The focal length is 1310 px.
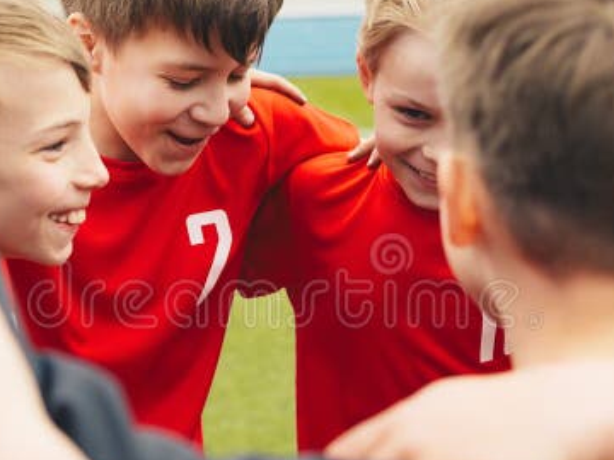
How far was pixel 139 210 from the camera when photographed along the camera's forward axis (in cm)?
271

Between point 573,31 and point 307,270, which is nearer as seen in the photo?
point 573,31

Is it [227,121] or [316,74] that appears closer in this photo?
[227,121]

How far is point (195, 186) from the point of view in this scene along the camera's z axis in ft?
9.11

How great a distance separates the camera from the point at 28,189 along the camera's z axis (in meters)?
2.24

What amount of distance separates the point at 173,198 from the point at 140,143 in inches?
5.4

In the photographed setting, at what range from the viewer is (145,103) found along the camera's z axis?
2651 millimetres

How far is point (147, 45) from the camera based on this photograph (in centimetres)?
275

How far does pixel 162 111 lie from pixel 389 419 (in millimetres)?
1433

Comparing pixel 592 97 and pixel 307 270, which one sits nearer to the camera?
pixel 592 97

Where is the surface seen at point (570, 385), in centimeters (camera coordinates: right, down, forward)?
(26, 15, 127)

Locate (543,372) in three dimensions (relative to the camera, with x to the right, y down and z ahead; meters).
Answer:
(0.23, 0.14, 1.30)

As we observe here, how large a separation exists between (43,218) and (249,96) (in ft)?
2.63

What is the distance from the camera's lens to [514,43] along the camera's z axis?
4.35 feet

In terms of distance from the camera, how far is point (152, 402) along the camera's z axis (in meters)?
2.74

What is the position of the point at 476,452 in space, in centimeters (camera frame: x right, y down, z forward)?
(16, 21, 124)

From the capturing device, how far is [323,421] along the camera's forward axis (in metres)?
2.85

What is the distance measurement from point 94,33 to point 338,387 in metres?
0.93

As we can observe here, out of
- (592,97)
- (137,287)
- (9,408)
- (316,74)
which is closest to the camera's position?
(9,408)

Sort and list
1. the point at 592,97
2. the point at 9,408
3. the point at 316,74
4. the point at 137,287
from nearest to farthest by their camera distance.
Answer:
the point at 9,408, the point at 592,97, the point at 137,287, the point at 316,74

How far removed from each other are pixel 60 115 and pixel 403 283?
0.81 m

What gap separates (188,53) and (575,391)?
1636 mm

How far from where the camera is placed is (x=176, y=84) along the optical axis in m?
2.71
